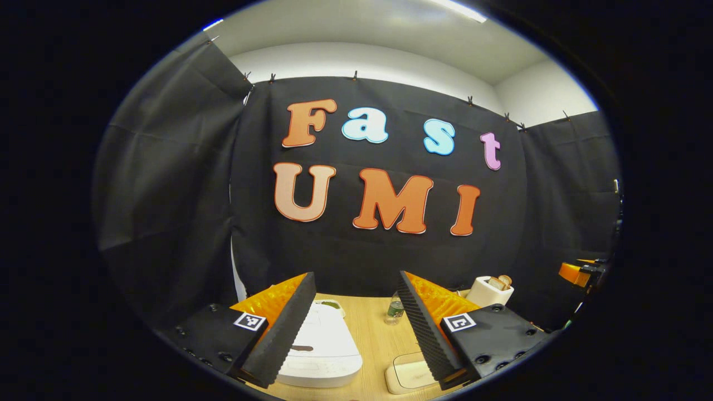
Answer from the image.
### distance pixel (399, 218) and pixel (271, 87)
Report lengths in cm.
119.0 centimeters

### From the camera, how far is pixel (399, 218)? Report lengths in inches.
33.5 inches

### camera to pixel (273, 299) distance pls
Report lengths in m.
0.087 meters

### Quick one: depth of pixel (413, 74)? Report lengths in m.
0.885 meters

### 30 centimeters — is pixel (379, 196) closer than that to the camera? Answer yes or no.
No

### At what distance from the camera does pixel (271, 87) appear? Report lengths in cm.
81.6 centimeters

